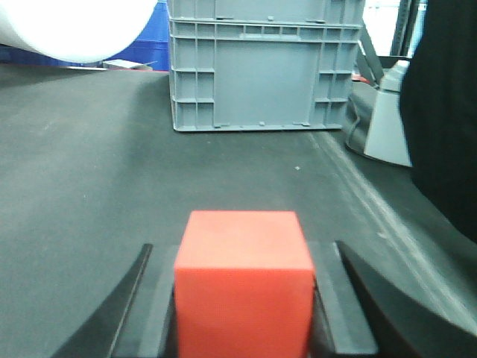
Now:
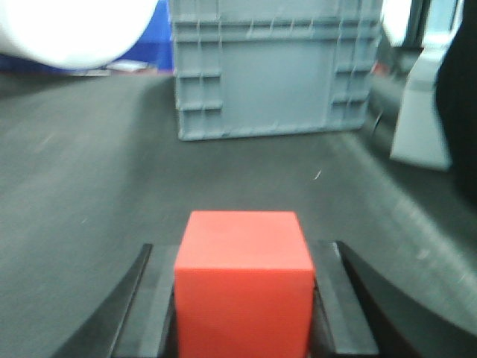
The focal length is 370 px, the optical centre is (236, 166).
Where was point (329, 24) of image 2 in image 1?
[315, 28]
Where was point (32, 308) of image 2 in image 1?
[39, 265]
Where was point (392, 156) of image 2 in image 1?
[365, 153]
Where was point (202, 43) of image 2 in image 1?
[199, 41]
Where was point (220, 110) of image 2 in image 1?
[213, 104]
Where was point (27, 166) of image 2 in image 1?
[30, 148]
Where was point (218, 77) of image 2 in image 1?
[212, 74]
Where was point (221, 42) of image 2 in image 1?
[216, 41]
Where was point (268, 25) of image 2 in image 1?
[260, 27]
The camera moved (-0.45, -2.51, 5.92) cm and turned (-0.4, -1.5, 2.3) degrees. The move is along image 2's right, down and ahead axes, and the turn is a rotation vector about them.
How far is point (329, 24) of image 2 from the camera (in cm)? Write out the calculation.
Match in image 1: (315, 28)
Lens distortion: small
With the camera's turn undone = (315, 28) rotated by (0.4, 1.5, -2.3) degrees = (320, 21)
Shift in x = 320 - 329 = -9 px, too small to triangulate
Estimated depth ≈ 71.0 cm
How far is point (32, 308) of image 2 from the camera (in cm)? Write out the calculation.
Match in image 1: (39, 265)
Lens distortion: small
With the camera's turn undone = (39, 265) rotated by (0.4, 1.5, -2.3) degrees = (56, 268)
Shift in y = 268 - 308 = -40 px
Pixels from centre = 268 - 166 = 102 px
Depth = (focal length · move down - pixels from centre · move ahead) / shift = (370 · (-2.51) - 102 · 5.92) / (-40) = (-928.7 - 603.84) / (-40) = -1532.54 / (-40) = 38.3 cm
